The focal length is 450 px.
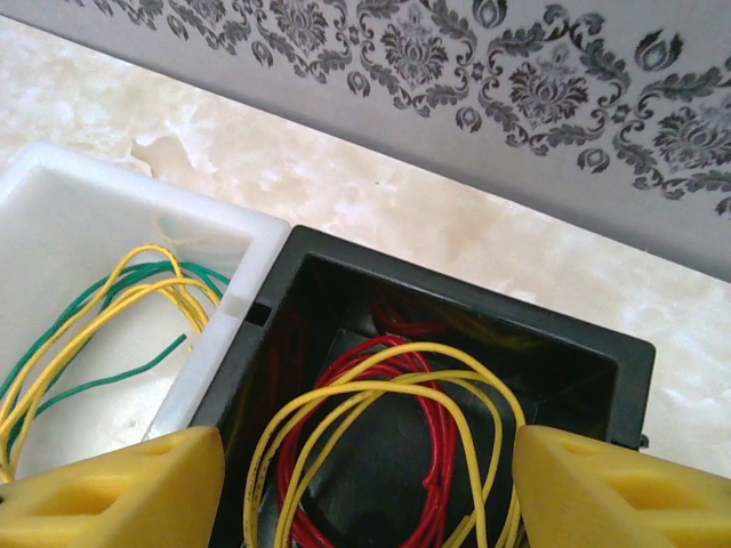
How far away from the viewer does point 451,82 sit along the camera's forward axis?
0.202 meters

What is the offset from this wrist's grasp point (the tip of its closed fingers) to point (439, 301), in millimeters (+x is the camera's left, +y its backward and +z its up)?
(-23, -51, 28)

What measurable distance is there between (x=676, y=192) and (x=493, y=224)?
82 mm

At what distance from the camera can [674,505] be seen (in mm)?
67

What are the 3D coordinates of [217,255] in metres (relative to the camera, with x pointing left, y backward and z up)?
(0.062, -0.189, 0.010)

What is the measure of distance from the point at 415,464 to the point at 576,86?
0.550ft

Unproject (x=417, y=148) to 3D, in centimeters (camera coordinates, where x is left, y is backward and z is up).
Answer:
(-2.9, -25.1, 7.3)

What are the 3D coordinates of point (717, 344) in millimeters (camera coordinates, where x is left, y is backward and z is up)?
(-163, -205, -30)

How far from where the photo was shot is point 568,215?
237mm

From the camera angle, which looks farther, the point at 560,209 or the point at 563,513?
the point at 560,209

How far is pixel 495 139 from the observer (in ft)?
0.718

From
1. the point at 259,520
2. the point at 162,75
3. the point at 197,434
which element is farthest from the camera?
the point at 162,75

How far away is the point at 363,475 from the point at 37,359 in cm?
14.8

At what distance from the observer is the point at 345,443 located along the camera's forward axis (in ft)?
0.644

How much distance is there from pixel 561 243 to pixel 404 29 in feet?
0.423

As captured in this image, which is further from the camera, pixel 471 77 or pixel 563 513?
pixel 471 77

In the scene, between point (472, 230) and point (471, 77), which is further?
point (472, 230)

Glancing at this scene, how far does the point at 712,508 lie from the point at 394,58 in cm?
20.0

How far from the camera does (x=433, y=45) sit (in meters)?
0.190

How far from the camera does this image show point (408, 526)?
182 millimetres

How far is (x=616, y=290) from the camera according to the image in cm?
21.9

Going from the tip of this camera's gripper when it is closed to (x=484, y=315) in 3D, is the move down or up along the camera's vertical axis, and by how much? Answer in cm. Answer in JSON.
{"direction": "up", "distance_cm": 2.4}

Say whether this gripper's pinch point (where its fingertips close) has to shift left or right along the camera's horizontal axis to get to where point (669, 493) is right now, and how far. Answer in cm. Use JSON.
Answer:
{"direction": "right", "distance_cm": 4.6}

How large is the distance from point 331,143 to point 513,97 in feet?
0.371

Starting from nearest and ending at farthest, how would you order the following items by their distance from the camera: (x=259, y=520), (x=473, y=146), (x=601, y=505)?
(x=601, y=505) → (x=259, y=520) → (x=473, y=146)

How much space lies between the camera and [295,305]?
0.508 feet

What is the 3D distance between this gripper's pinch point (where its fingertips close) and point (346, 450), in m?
0.110
